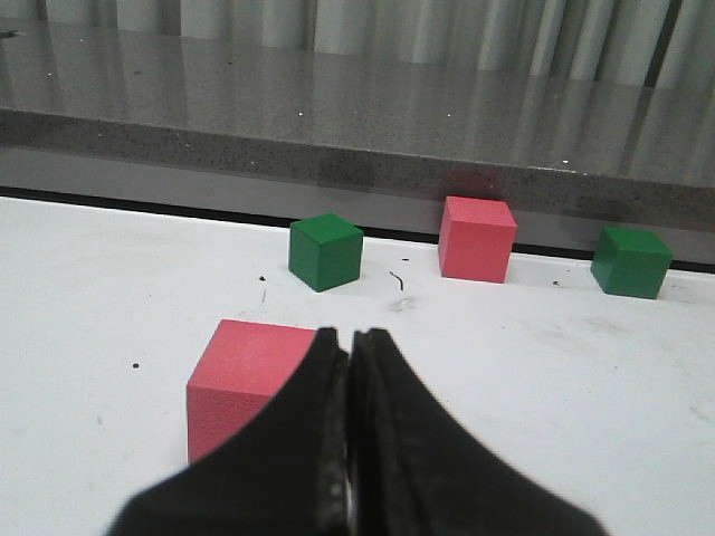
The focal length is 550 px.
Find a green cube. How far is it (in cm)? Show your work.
Pixel: (326, 245)
Endpoints: (323, 290), (327, 215)
Size in the image = √((327 − 323)² + (290 − 215)²) = 75 px
Physical size ≈ 6.9 cm
Depth = focal length × physical size / size in the image = 550 × 6.9 / 75 = 50.6 cm
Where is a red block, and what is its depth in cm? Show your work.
Pixel: (477, 233)
Endpoints: (472, 280), (481, 200)
Size in the image = √((481 − 472)² + (280 − 200)²) = 81 px
Physical size ≈ 8.0 cm
Depth = focal length × physical size / size in the image = 550 × 8.0 / 81 = 54.3 cm
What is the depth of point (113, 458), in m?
0.308
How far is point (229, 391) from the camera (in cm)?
27.6
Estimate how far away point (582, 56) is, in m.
1.119
